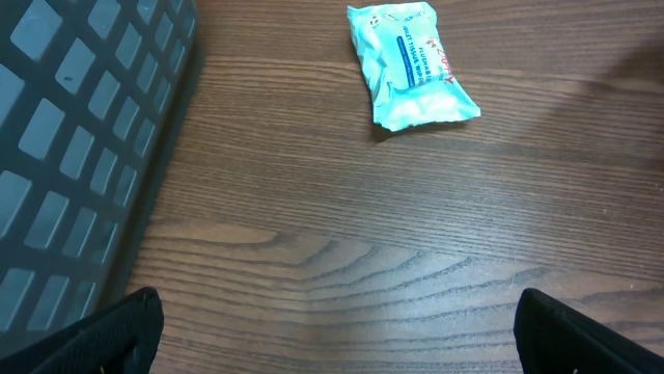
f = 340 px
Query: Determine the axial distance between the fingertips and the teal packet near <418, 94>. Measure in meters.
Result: Around 0.185 m to go.
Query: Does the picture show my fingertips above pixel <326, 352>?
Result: Yes.
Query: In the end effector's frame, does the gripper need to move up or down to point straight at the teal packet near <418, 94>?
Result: It's up in the gripper's frame.
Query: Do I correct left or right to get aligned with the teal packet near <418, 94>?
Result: Right, as far as I can tell.
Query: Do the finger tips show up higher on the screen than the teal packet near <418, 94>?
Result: No.
